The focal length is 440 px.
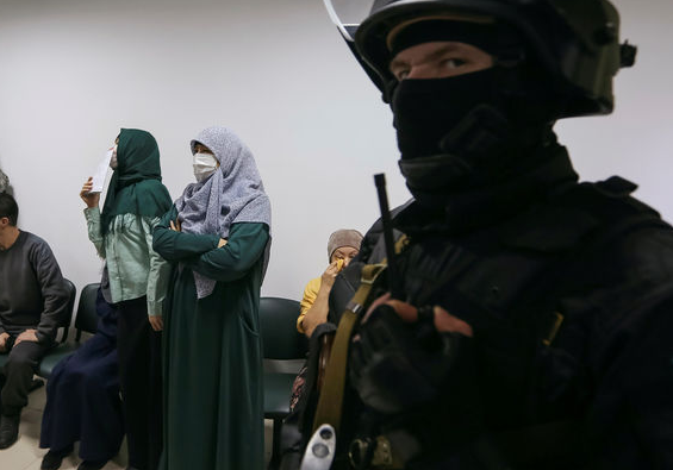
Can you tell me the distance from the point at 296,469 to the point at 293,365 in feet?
6.93

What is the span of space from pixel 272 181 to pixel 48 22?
2102 mm

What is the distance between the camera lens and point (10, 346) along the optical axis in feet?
8.32

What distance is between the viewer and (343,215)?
2729mm

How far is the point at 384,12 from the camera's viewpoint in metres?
0.66

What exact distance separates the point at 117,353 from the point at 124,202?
0.85 m

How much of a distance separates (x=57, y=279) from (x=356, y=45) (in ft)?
8.52

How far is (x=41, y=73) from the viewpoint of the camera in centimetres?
308

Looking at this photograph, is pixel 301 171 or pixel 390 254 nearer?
pixel 390 254

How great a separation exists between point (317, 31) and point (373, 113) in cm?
61

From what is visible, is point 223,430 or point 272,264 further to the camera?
point 272,264

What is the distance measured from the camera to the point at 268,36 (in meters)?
2.67

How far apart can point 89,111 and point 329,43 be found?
1.81 metres

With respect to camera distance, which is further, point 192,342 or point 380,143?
point 380,143

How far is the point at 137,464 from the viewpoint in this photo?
2234 mm

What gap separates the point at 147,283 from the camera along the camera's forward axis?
2082 mm

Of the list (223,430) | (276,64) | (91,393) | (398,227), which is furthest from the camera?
(276,64)

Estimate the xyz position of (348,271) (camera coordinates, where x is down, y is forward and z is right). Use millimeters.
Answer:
(77, 934, 21)

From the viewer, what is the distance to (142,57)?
2856 mm

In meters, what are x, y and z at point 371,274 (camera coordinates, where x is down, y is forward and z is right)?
(0.07, 0.78, 0.06)

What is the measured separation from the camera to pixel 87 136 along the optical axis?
3.05 meters

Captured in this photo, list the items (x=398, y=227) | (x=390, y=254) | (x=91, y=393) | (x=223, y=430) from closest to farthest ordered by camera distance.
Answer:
(x=390, y=254), (x=398, y=227), (x=223, y=430), (x=91, y=393)

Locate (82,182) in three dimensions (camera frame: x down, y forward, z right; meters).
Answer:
(-0.39, 3.12, -1.91)
